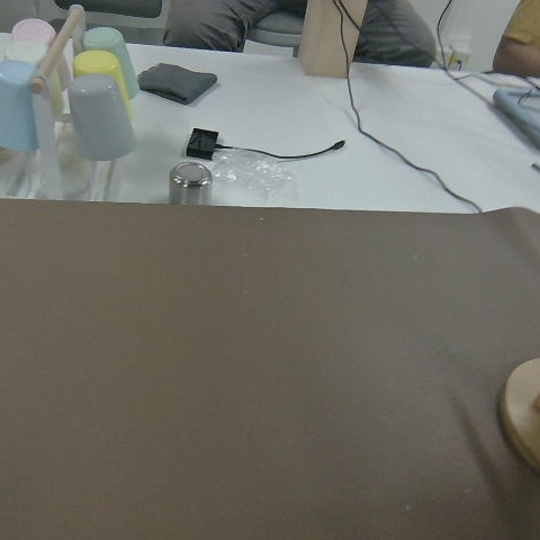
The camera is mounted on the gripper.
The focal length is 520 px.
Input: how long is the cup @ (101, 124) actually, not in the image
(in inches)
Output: It comes to about 4.2 inches.
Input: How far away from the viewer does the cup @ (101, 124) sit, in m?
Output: 0.669 metres or so.
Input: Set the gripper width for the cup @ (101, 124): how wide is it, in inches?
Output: It's about 2.7 inches across.
